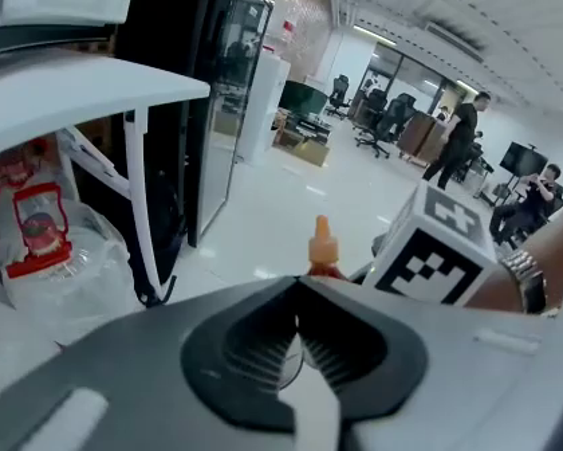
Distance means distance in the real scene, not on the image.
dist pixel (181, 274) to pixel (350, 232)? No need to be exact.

About 105 centimeters.

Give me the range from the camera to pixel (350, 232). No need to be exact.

About 136 centimeters.

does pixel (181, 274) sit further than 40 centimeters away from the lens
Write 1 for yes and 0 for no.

1

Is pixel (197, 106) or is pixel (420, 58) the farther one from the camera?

Pixel (420, 58).

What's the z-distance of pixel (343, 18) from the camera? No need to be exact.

About 277 centimeters.

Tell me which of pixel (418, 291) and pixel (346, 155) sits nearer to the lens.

Pixel (418, 291).

